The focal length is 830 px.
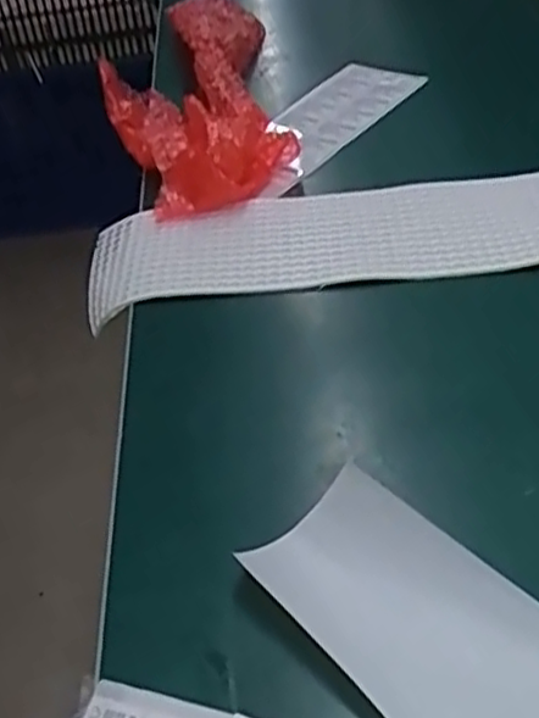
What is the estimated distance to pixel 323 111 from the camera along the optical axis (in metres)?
0.805

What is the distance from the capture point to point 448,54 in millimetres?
775

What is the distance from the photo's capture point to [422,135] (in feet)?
2.539

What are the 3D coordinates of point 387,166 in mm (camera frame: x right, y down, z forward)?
(105, -173, 758)

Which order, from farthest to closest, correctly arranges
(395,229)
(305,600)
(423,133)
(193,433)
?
(423,133)
(395,229)
(193,433)
(305,600)

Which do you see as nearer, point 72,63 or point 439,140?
point 439,140

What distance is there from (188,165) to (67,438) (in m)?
1.024

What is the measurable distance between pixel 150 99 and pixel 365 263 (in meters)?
0.282

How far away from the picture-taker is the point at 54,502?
155.8 cm

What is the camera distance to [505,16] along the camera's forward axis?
2.497 ft

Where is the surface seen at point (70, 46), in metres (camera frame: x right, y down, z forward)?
(-0.421, -0.658, 1.760)

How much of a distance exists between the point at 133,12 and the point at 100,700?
1.661 metres

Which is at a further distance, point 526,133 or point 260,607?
point 526,133

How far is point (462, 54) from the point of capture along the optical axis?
76.9 cm

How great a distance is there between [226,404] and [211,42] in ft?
1.311

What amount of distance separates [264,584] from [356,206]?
13.79 inches

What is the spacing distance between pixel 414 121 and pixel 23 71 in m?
1.262

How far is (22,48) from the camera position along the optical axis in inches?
68.02

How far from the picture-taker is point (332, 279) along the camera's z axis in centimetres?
58.4

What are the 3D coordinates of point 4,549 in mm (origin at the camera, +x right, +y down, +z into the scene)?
(-498, 357, 1532)

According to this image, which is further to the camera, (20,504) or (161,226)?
(20,504)

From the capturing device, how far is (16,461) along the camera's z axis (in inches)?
62.15

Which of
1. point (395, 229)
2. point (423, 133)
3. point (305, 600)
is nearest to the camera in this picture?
point (305, 600)
